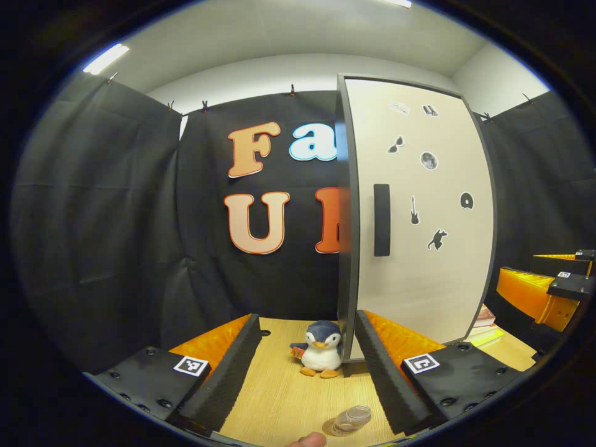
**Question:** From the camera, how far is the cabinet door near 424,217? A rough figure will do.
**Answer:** I'd estimate 35 cm.

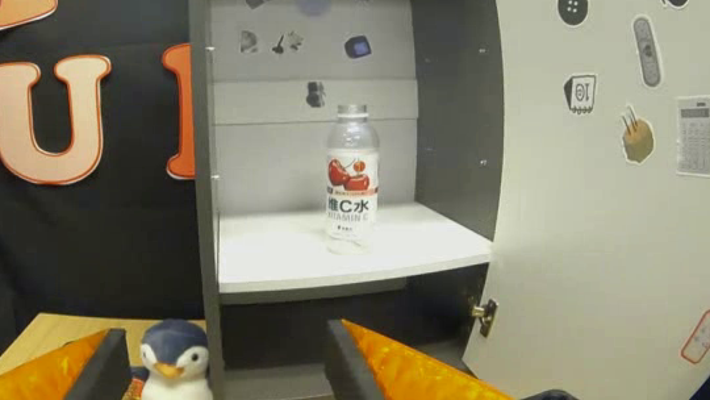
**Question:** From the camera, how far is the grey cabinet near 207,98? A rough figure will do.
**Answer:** I'd estimate 37 cm.

